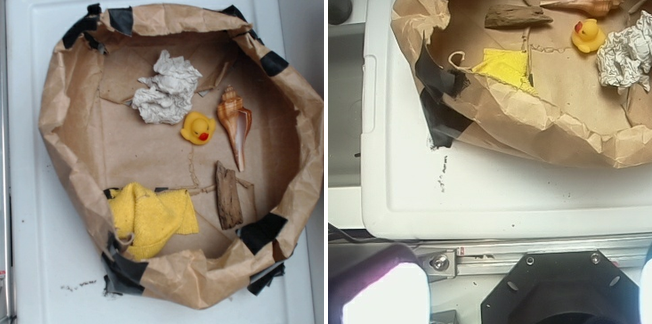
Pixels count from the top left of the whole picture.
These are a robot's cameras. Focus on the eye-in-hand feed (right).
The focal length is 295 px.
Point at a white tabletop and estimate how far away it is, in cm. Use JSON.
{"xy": [550, 190], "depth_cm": 28.9}
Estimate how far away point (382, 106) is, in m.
0.296
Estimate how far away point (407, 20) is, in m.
0.200
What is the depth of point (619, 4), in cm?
29.2
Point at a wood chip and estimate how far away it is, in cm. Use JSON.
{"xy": [515, 17], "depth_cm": 28.8}
